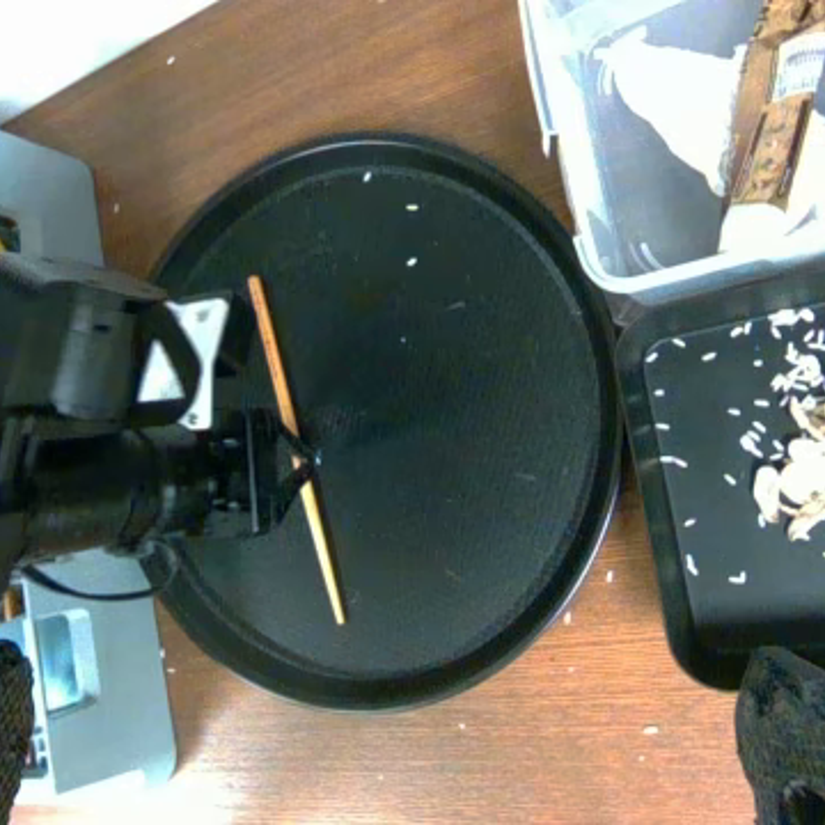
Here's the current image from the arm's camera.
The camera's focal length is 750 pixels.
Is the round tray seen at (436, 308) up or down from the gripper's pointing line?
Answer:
down
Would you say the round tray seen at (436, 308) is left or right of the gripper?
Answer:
right
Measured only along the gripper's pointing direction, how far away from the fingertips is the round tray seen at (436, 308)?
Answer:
373 mm
